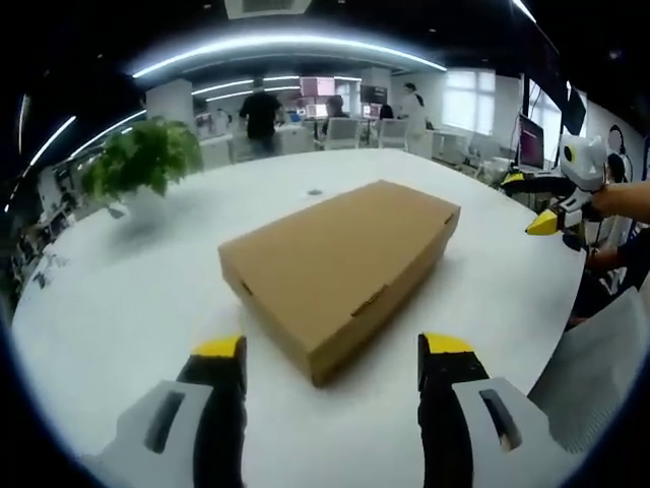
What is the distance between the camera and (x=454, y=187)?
2.081ft

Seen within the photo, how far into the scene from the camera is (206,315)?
0.233 m

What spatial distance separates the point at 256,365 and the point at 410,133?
145.01 inches

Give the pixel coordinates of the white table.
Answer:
(132, 305)

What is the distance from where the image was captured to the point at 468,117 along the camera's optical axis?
360.0 centimetres

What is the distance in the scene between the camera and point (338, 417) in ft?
0.472

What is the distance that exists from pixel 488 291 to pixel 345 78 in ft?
20.264

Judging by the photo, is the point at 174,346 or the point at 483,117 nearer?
the point at 174,346

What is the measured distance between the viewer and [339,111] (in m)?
2.443

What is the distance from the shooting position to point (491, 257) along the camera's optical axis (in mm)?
320

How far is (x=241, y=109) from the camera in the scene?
218.4 cm

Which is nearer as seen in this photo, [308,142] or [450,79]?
[308,142]

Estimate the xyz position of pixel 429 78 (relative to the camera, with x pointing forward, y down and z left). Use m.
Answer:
(4.027, -4.327, -2.557)

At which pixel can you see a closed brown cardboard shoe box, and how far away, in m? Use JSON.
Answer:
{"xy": [340, 270], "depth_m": 0.178}

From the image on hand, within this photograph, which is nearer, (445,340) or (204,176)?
(445,340)

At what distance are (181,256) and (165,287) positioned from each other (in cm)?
8.2

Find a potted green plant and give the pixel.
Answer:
[142, 158]

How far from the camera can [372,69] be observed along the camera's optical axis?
14.934ft

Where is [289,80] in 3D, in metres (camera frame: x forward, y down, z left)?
(4.284, -4.128, 1.092)

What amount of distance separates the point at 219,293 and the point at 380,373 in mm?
231
